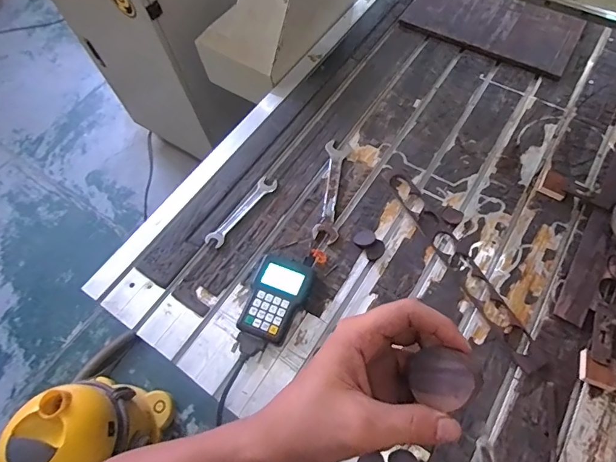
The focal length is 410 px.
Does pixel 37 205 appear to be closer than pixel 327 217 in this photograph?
No

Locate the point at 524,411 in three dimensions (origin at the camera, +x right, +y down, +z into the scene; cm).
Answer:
(35.3, 28.9, 68.0)

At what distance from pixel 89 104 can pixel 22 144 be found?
0.365 metres

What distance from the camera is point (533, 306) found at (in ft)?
2.451

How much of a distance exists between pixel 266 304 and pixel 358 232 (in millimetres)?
224

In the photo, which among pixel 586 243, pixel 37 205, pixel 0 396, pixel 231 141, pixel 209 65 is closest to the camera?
pixel 586 243

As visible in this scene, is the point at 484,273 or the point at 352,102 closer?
the point at 484,273

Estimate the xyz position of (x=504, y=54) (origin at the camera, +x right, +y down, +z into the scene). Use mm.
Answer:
(508, -458, 1001)

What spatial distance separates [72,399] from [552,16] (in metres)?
1.634

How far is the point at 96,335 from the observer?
63.12 inches

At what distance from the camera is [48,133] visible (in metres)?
2.091

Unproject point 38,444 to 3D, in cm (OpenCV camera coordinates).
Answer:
(-64.7, 50.9, 109.5)

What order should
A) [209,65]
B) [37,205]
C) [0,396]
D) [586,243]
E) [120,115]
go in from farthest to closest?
1. [120,115]
2. [37,205]
3. [0,396]
4. [209,65]
5. [586,243]

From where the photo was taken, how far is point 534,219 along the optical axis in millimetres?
817

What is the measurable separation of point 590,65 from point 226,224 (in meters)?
0.975

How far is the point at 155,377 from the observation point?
1541mm

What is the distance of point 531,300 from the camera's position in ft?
2.469

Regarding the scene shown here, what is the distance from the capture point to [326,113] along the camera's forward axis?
98.2 centimetres

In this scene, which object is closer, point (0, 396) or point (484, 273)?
point (484, 273)

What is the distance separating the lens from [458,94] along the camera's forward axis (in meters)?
0.969

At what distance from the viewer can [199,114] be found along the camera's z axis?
4.201ft

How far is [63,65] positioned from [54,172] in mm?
686

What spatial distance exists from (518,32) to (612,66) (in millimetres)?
246
